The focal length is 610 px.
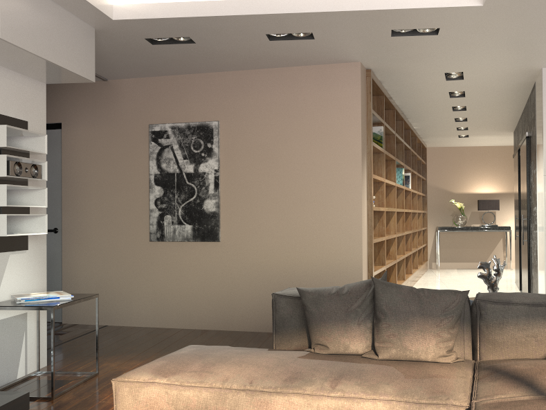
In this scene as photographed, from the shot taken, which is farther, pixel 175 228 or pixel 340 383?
pixel 175 228

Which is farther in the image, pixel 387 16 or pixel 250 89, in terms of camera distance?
pixel 250 89

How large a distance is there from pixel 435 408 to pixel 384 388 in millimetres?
223

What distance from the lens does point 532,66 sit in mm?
5590

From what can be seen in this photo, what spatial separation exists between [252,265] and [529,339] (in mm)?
3365

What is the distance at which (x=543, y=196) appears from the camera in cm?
564

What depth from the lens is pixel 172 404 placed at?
2639 mm

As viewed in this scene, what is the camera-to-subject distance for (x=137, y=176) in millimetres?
6263

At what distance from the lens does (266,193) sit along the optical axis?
580 cm

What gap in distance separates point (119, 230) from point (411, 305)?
163 inches

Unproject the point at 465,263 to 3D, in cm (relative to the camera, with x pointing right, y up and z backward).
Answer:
(392, -119, -1215)

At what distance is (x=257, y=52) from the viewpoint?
5249mm

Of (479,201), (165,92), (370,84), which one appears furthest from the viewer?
(479,201)

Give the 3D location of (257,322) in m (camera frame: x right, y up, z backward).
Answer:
(-0.14, -1.11, -5.81)

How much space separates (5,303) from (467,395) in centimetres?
292

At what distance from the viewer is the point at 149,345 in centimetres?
532

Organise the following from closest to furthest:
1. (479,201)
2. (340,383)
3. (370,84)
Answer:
1. (340,383)
2. (370,84)
3. (479,201)

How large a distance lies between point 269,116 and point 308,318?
3118 mm

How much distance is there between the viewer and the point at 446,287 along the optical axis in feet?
29.8

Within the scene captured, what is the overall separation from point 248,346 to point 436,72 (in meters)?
3.17

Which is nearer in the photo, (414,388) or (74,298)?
(414,388)

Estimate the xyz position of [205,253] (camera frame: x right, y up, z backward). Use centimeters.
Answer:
(-65, -47, -600)

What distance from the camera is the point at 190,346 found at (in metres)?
3.33
